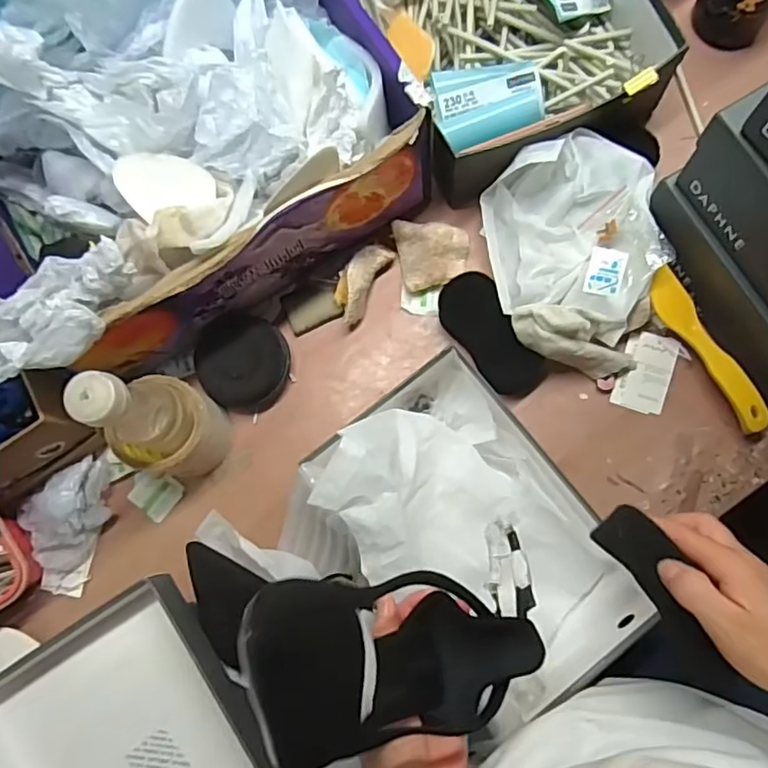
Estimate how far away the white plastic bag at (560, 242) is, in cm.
58.1
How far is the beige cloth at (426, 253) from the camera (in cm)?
61.7
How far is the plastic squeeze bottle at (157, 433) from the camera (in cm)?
52.0
